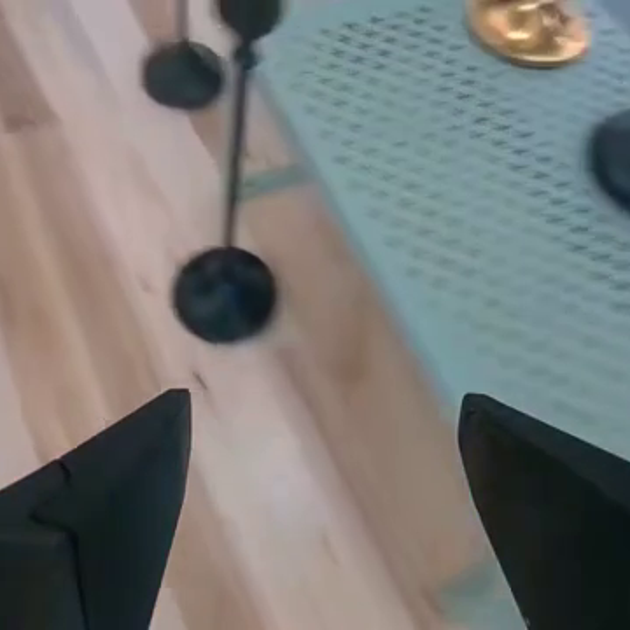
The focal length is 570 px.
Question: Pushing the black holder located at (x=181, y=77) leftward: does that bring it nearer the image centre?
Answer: no

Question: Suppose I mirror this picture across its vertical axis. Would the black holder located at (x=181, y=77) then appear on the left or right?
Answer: right

